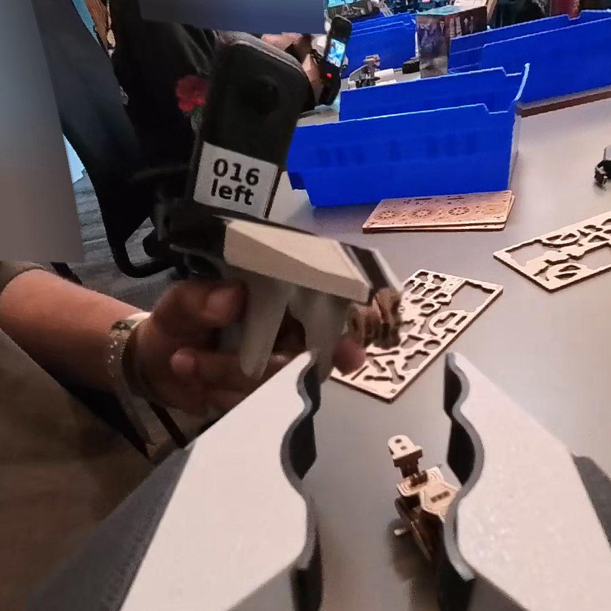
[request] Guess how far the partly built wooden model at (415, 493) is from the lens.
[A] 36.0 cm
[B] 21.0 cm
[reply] B
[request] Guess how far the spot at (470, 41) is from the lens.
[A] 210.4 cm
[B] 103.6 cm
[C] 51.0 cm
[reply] B
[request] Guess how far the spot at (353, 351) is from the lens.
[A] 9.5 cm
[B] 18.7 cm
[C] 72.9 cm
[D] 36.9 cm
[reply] B
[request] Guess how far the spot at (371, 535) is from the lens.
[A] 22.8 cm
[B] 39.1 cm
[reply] A
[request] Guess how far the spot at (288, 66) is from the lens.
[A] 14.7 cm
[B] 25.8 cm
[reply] B
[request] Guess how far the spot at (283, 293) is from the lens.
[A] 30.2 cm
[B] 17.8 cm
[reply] B
